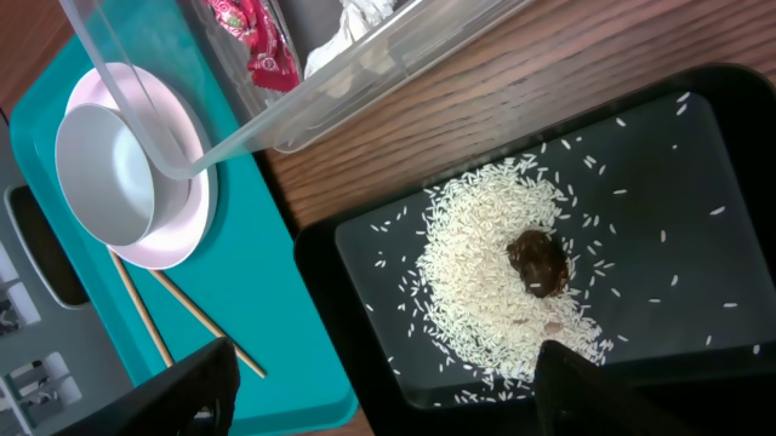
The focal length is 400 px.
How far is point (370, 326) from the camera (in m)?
0.31
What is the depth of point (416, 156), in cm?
26.9
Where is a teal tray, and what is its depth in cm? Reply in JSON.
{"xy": [238, 277], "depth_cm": 35.9}
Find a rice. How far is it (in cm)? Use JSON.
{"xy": [494, 205], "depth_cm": 25.2}
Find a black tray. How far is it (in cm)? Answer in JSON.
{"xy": [725, 267], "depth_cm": 21.3}
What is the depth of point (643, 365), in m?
0.24
